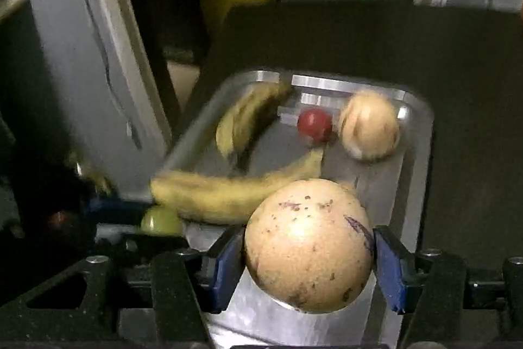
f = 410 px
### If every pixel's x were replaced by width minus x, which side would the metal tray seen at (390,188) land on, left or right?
Left

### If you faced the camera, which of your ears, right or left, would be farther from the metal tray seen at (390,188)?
Right

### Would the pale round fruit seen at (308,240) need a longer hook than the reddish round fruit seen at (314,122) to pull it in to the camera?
No

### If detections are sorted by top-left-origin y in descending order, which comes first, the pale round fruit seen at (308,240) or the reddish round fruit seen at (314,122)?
The pale round fruit

